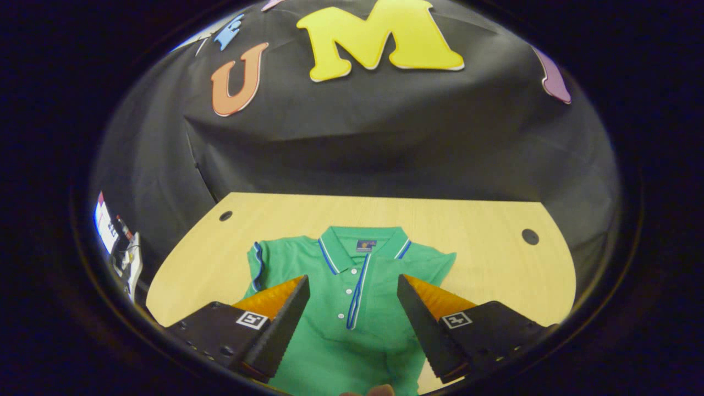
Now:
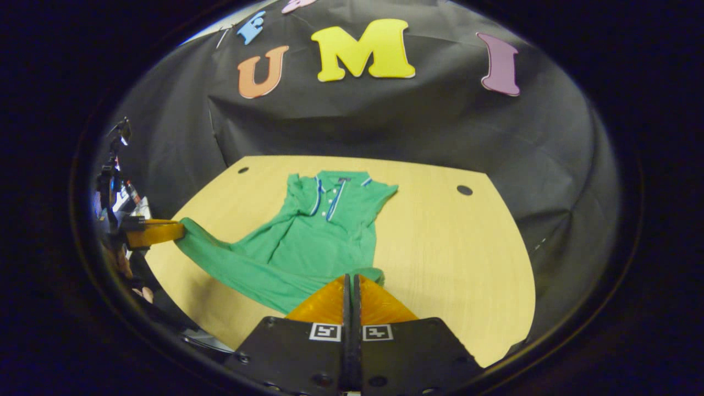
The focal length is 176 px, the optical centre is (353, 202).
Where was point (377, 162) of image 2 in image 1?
[411, 202]
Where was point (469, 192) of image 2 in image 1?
[536, 239]
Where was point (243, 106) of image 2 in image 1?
[222, 128]
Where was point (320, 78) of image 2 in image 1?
[314, 77]
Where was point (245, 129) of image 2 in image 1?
[228, 157]
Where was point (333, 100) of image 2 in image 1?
[337, 109]
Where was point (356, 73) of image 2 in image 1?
[370, 65]
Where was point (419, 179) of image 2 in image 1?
[476, 230]
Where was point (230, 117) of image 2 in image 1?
[211, 143]
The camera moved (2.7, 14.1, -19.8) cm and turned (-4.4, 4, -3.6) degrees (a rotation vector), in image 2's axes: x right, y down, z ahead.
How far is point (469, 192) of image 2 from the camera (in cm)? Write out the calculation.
Match in image 1: (536, 239)
Lens distortion: too large to triangulate
Estimated depth ≈ 46.2 cm
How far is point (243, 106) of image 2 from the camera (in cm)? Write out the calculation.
Match in image 1: (222, 128)
Lens distortion: too large to triangulate
Estimated depth ≈ 60.0 cm
